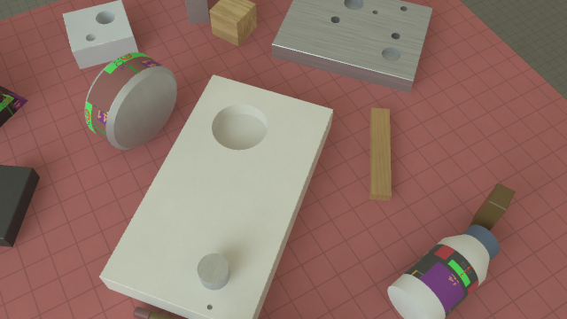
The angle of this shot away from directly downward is 32 deg.
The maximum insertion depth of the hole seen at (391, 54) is 0.6 centimeters.
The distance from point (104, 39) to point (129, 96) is 13.2 centimeters.
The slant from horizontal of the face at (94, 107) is 54 deg.
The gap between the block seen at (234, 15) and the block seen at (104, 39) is 8.2 centimeters.
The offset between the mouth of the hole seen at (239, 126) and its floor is 1.5 centimeters.
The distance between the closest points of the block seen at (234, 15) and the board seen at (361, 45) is 3.0 centimeters.
